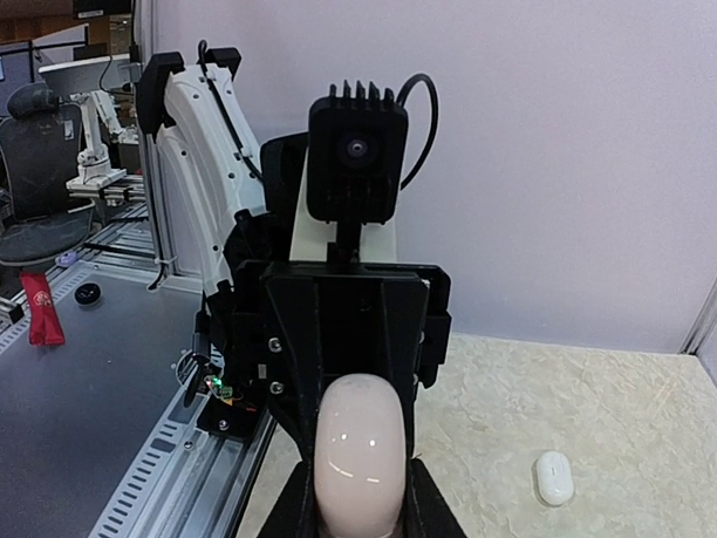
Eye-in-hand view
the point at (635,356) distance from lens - 55 cm
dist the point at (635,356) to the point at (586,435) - 23 cm
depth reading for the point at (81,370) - 45 cm
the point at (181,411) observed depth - 42 cm
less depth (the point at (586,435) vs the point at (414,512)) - the point at (414,512)
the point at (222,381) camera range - 43 cm
